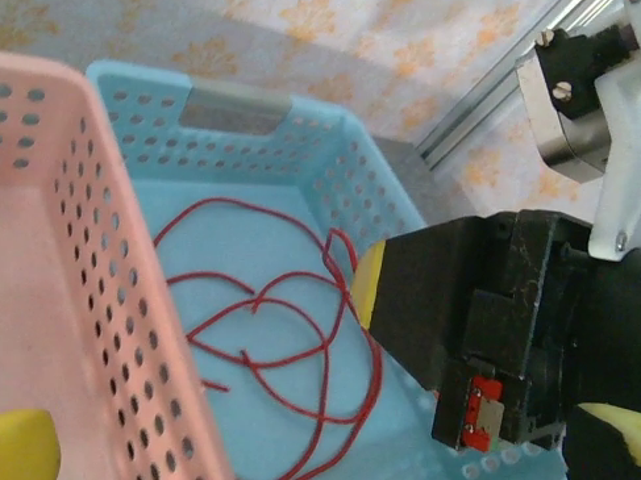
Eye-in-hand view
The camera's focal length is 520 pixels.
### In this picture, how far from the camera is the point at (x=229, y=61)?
43cm

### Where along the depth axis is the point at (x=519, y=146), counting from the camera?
61cm

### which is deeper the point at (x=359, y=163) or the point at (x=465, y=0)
the point at (x=465, y=0)

